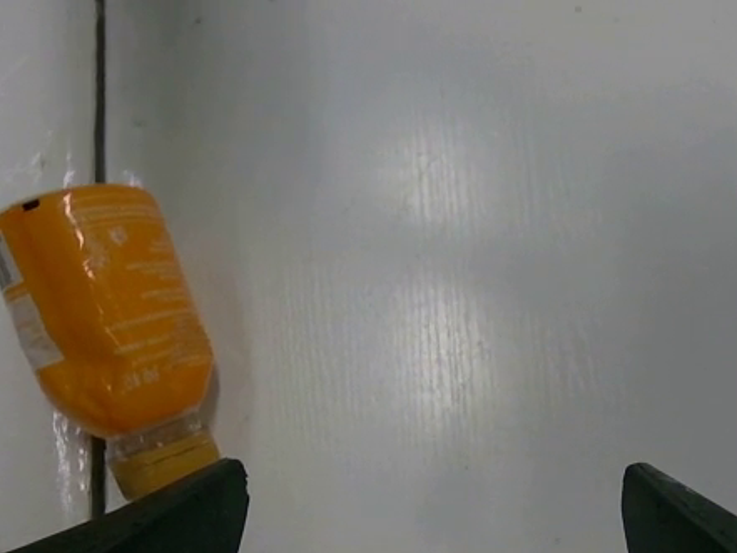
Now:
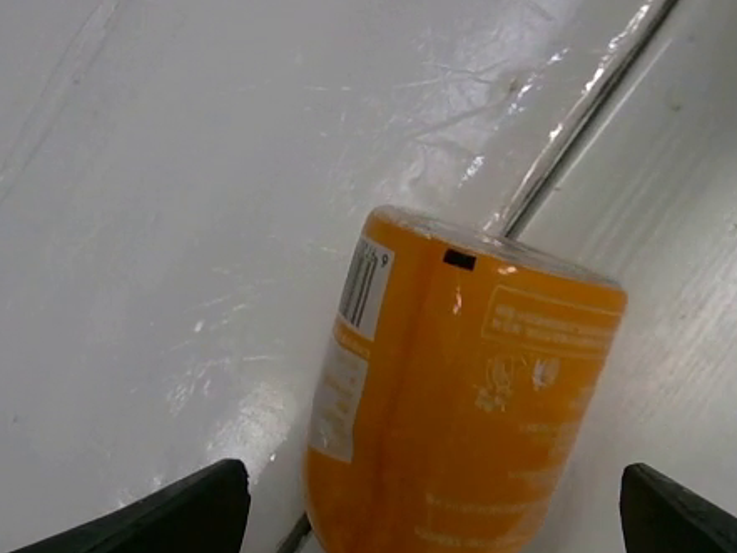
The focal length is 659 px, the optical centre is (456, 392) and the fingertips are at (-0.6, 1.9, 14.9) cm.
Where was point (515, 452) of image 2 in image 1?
[135, 281]
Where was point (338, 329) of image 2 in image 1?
[5, 295]
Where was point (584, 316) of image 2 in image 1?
[116, 200]
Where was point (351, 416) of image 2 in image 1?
[43, 330]
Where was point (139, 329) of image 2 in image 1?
out of view
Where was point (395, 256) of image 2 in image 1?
[2, 230]
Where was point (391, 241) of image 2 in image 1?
out of view
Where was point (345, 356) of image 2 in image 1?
[17, 303]
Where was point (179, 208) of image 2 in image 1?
out of view
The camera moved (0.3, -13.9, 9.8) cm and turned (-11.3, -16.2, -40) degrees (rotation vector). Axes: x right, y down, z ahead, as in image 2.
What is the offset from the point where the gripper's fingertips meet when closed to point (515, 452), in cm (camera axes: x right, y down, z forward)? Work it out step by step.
Match in image 1: (135, 281)
Lens distortion: small
Corrected for the turn = (135, 281) rotated by (11.3, 16.2, 40) degrees = (500, 39)
Parallax in y = 39 − 452 = -413 px
Pixels from centre = 39 − 392 = -353 px
Depth = (focal length × move down − pixels from centre × move ahead) / parallax = (659 × (-13.9) − (-353) × 9.8) / (-413) = (-9160.1 − (-3459.4)) / (-413) = -5700.7 / (-413) = 13.8 cm
Right of the camera = (x − centre x) × depth / focal length = (515 − 456) × 13.8 / 659 = 1.2 cm
Down from the camera = (y − centre y) × depth / focal length = (452 − 392) × 13.8 / 659 = 1.3 cm
From the fingertips = (right, down, depth) − fingertips = (1.2, 1.3, 13.8) − (-0.6, 1.9, 14.9) = (1.8, -0.6, -1.1) cm
Between the fingers? maybe
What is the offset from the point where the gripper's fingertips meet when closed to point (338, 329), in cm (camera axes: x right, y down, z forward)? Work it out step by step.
Match in image 1: (5, 295)
Lens distortion: small
Corrected for the turn = (5, 295) rotated by (11.3, 16.2, 40) degrees = (398, -18)
Parallax in y = -18 − 329 = -347 px
Pixels from centre = -18 − 392 = -410 px
Depth = (focal length × move down − pixels from centre × move ahead) / parallax = (659 × (-13.9) − (-410) × 9.8) / (-347) = (-9160.1 − (-4018)) / (-347) = -5142.1 / (-347) = 14.8 cm
Right of the camera = (x − centre x) × depth / focal length = (338 − 456) × 14.8 / 659 = -2.7 cm
Down from the camera = (y − centre y) × depth / focal length = (329 − 392) × 14.8 / 659 = -1.4 cm
From the fingertips = (right, down, depth) − fingertips = (-2.7, -1.4, 14.8) − (-0.6, 1.9, 14.9) = (-2.1, -3.3, -0.1) cm
Between the fingers? no
